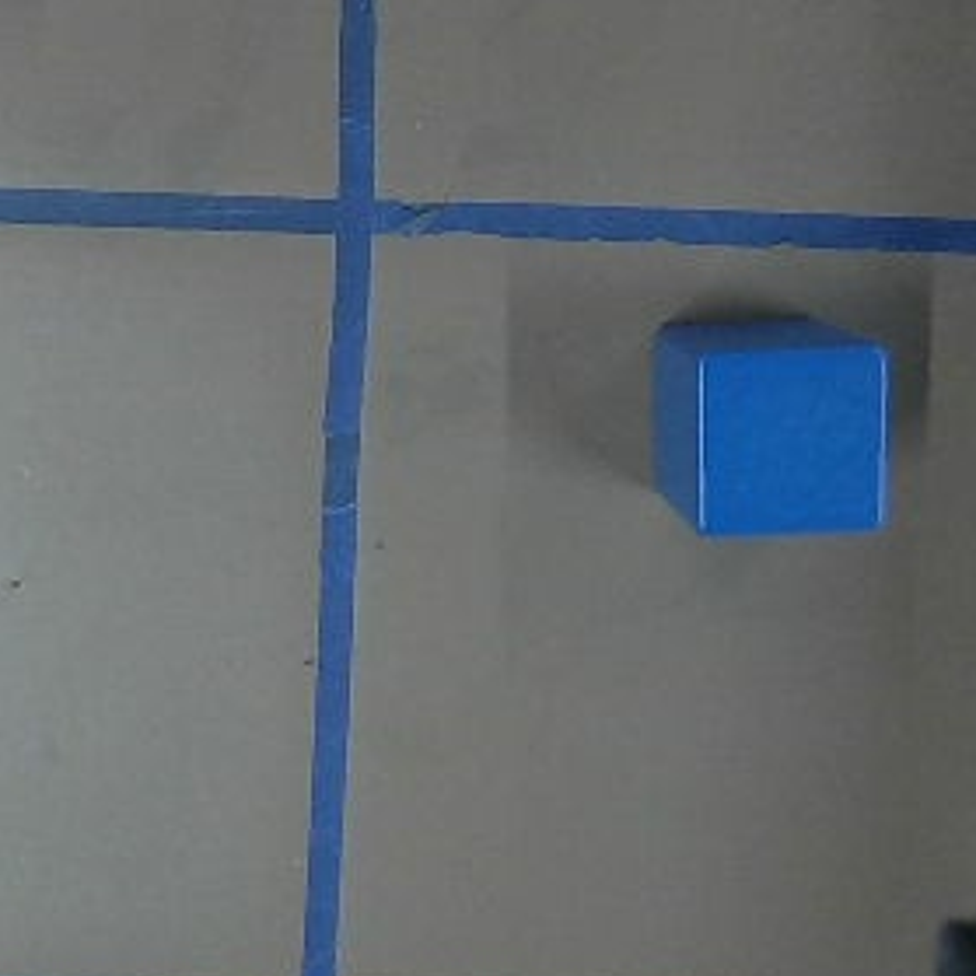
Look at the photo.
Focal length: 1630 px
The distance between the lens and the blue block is 0.412 m.
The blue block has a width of 0.061 m.
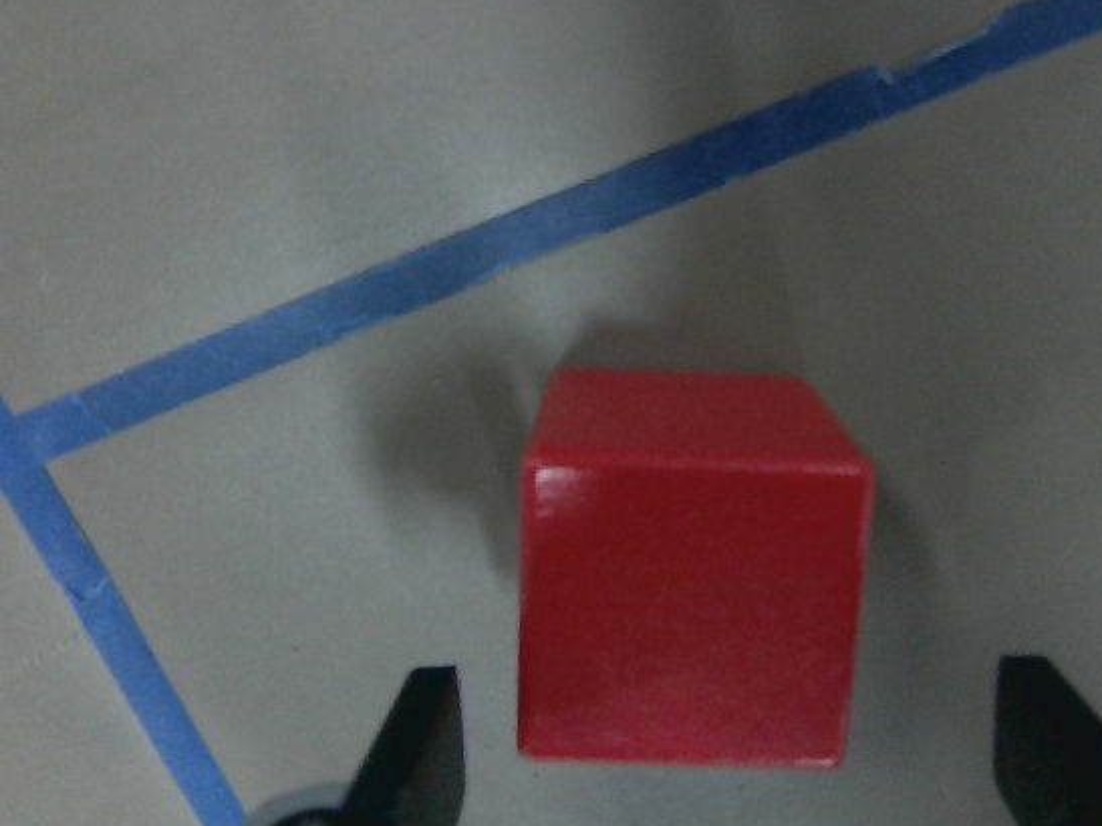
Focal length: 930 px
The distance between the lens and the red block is 0.120 m.
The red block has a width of 0.044 m.
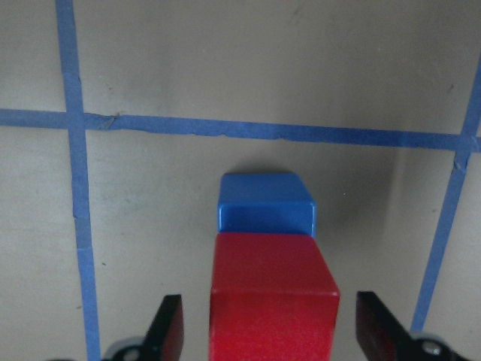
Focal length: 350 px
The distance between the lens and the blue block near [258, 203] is 0.173 m.
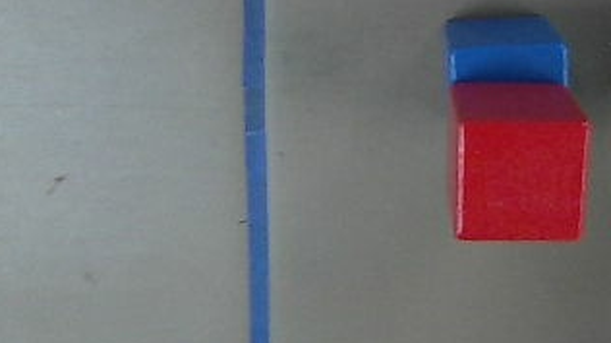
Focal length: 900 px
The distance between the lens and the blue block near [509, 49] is 0.369 m.
